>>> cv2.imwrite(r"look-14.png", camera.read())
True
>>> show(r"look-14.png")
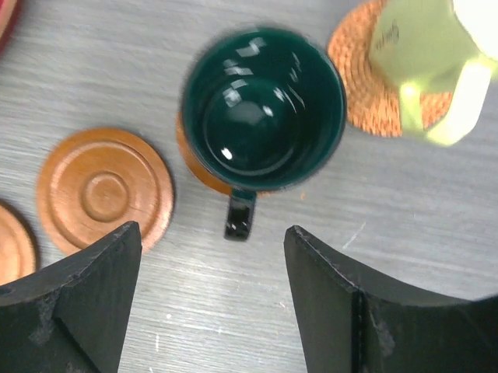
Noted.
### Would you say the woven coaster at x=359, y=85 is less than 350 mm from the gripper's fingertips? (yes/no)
yes

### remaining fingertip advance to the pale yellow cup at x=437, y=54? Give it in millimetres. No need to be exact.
approx. 83 mm

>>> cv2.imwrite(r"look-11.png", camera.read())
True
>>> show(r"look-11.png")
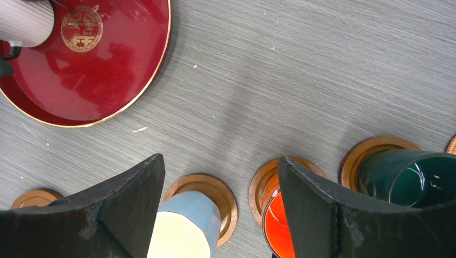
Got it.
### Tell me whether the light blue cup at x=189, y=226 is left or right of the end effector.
left

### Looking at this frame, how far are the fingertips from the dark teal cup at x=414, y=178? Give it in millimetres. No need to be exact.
approx. 270 mm

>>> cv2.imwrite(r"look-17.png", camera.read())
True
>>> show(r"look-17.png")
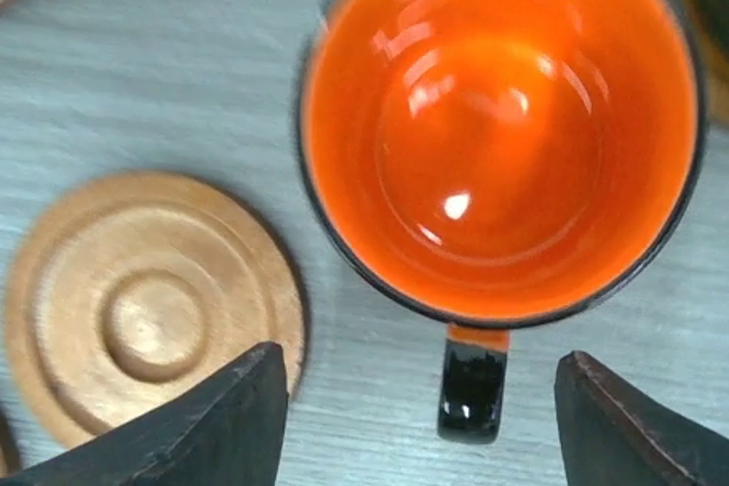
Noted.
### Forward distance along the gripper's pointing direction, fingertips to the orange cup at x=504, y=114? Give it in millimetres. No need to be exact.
approx. 97 mm

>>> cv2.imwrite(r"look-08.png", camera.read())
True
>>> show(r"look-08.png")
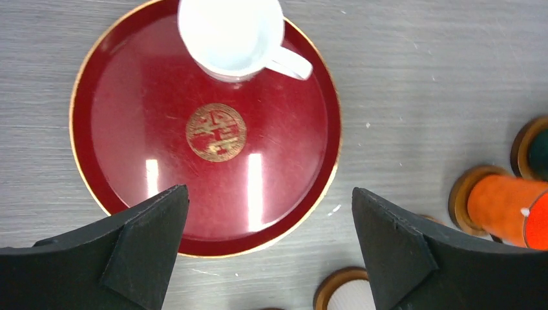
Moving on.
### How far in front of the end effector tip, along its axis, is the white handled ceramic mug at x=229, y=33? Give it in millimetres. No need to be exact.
approx. 162 mm

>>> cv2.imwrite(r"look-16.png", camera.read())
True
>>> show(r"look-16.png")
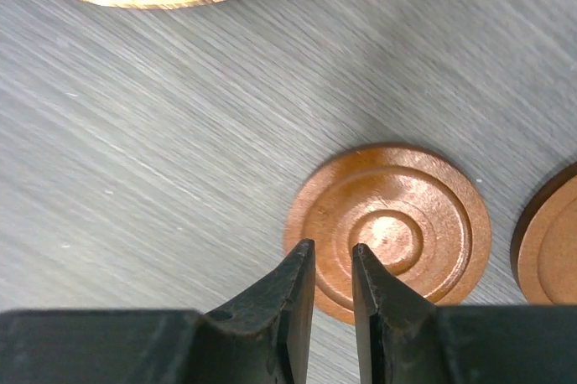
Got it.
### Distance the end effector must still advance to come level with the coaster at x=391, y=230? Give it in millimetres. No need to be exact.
approx. 33 mm

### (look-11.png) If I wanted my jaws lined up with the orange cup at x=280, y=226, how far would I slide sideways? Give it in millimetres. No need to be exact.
right: 58 mm

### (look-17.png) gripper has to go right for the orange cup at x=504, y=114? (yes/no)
yes

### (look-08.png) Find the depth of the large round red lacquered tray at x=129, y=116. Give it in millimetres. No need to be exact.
approx. 319 mm

